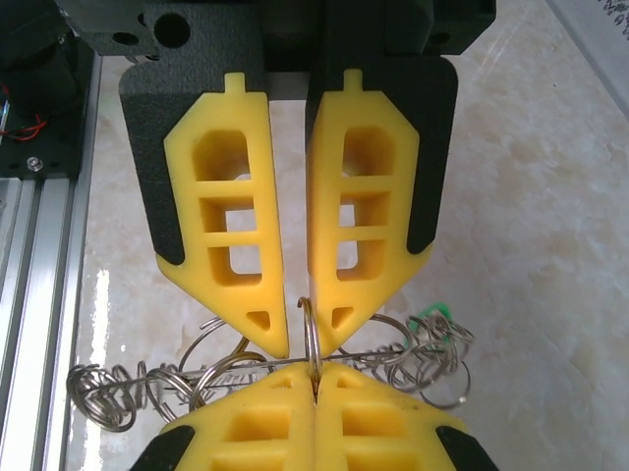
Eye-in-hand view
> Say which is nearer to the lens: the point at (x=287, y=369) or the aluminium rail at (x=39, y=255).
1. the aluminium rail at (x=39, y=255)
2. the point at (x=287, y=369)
2.
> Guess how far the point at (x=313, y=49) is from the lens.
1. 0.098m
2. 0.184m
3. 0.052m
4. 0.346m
1.
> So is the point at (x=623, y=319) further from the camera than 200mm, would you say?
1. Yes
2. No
1.
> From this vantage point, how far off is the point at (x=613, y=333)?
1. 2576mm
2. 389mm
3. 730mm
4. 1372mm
2.
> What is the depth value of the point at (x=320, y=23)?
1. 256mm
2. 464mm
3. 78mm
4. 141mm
3.
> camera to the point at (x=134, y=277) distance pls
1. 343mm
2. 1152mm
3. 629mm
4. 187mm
1.
